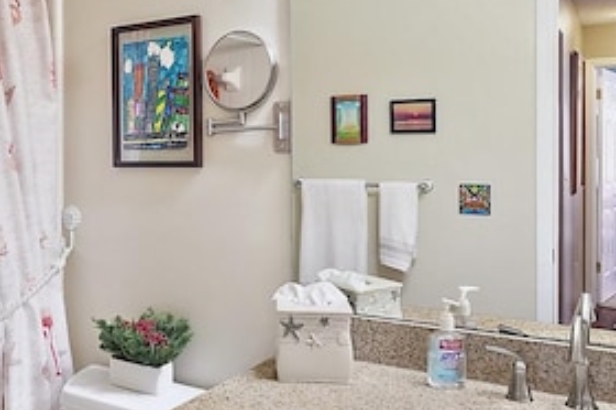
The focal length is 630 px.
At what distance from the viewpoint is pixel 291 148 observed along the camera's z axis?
1641 millimetres

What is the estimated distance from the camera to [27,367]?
1.67 meters

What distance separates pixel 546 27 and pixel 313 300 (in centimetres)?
77

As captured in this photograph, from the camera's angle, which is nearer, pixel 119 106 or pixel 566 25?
pixel 566 25

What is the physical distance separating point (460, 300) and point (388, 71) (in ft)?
1.82

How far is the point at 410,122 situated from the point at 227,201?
0.54 metres

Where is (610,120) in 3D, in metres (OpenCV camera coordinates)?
(0.62, -0.18, 1.42)

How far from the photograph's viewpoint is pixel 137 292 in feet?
6.16

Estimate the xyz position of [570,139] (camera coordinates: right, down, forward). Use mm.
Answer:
(547, -146, 1444)

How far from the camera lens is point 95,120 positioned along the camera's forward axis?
6.25ft

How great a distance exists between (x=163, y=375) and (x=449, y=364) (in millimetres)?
725

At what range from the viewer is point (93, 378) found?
1743 millimetres

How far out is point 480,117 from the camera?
1.48m

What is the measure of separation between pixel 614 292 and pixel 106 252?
4.40 feet

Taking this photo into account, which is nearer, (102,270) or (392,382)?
(392,382)

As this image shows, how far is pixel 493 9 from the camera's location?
56.8 inches

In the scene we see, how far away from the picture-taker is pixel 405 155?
1.55 m

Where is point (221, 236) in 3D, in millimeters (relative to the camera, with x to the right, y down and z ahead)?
(-254, 87, 1759)

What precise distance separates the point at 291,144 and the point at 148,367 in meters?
0.70

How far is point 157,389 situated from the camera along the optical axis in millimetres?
1644

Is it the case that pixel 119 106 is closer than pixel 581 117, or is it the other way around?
pixel 581 117
